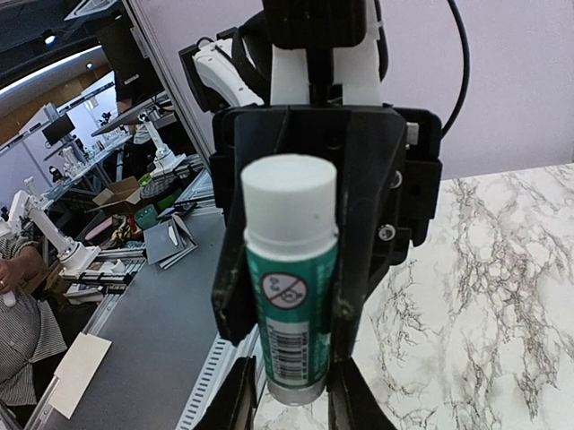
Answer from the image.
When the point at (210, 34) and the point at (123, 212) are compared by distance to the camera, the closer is the point at (210, 34).
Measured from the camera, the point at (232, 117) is 0.13 m away.
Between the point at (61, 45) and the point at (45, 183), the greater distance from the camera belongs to the point at (61, 45).
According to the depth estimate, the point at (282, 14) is 0.09 m from the camera.
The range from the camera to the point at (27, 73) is 3.10 m.
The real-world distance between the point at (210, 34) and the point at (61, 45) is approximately 4.66 m.
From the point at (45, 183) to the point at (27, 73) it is 1.88 m.
